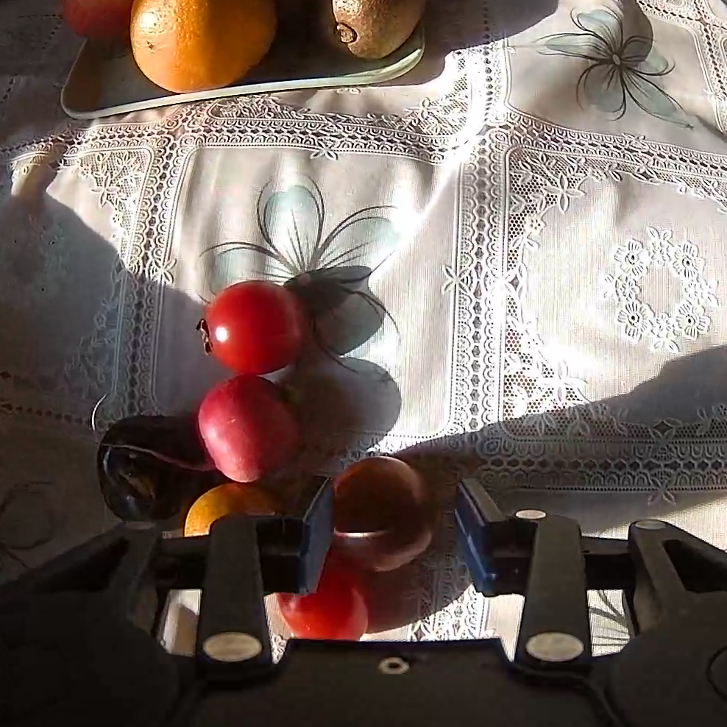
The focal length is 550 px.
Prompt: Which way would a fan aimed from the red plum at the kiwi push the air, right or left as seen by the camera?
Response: right

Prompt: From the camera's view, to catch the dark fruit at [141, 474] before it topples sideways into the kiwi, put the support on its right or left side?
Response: right

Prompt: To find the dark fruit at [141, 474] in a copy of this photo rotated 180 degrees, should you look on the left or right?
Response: right

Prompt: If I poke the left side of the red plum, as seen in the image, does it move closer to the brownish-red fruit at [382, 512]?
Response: yes

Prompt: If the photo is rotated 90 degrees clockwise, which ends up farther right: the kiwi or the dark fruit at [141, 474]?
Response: the kiwi

